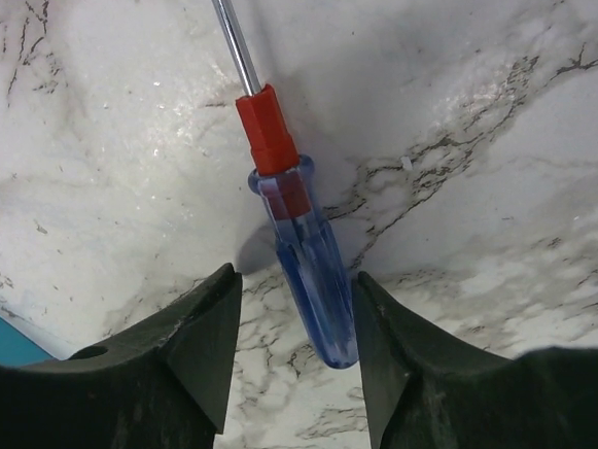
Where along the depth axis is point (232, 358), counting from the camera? It's roughly 0.133 metres from the lens.
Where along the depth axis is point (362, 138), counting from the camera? It's roughly 0.125 metres from the lens.
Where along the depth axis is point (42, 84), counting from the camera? It's roughly 0.132 metres from the lens.
